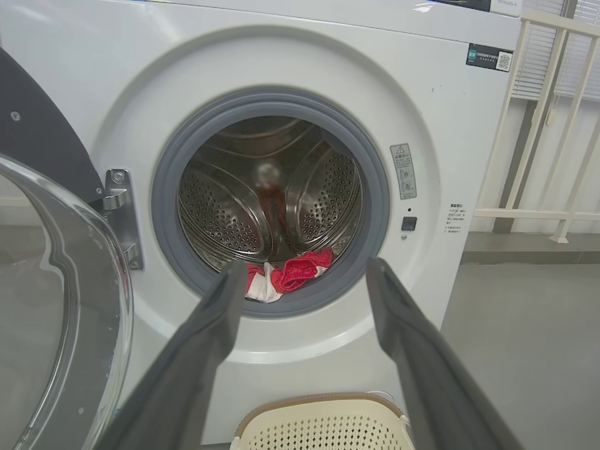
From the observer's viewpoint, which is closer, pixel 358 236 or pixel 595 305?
pixel 358 236

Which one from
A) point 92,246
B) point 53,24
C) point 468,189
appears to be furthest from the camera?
point 468,189

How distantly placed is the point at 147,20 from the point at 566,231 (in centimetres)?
193.9

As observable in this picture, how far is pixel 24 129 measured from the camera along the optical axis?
250 millimetres

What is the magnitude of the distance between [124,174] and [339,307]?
1.257 feet

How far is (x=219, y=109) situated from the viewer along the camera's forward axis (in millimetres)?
390

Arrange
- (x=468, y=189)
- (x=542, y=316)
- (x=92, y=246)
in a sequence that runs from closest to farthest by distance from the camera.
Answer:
1. (x=92, y=246)
2. (x=468, y=189)
3. (x=542, y=316)

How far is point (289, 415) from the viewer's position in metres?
0.54

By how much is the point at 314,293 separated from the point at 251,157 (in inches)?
16.68

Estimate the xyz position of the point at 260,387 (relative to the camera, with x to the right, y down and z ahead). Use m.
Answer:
(-0.070, 0.295, 0.531)

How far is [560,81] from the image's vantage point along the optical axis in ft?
4.20

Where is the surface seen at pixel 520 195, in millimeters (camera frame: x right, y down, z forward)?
(1135, -150, 1524)

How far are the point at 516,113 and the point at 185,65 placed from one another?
163.5cm

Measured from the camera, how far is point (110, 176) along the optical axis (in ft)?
1.31

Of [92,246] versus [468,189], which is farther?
[468,189]

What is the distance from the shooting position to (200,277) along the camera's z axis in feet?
1.53

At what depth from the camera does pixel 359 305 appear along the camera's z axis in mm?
521

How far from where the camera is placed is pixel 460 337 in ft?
3.19

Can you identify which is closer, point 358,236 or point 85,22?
point 85,22

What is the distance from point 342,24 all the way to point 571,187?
5.600ft

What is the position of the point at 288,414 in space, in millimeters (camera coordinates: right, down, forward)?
(-21, 352, 538)

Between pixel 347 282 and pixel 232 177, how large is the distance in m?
0.45

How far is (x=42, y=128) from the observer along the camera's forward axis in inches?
10.61
